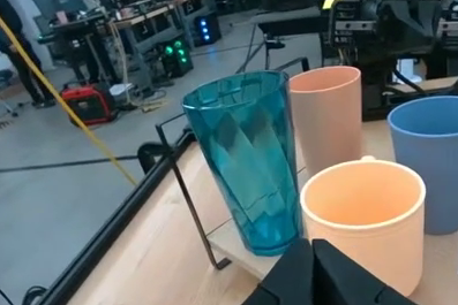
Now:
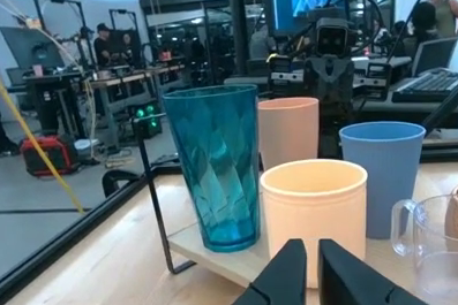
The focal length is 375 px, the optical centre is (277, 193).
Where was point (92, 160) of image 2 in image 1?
[129, 105]
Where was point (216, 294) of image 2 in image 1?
hidden
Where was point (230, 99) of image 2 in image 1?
[257, 104]
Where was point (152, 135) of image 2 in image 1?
[183, 73]
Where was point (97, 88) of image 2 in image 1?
[122, 28]
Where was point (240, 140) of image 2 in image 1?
[273, 145]
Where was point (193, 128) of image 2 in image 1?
[218, 140]
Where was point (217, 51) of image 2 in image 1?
out of view
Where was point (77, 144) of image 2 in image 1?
[113, 90]
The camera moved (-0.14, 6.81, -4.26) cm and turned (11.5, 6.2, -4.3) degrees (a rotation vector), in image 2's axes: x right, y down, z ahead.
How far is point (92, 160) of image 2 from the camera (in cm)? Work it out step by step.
In image 1: (129, 105)
Lens distortion: small
With the camera's turn undone = (129, 105) rotated by (-11.5, -6.2, 4.3) degrees = (90, 167)
Parallax in y = 167 − 160 = 7 px, too small to triangulate
Depth ≈ 408.2 cm
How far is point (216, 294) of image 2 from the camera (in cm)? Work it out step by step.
In image 1: hidden, so can't triangulate
Depth ≈ 38.8 cm
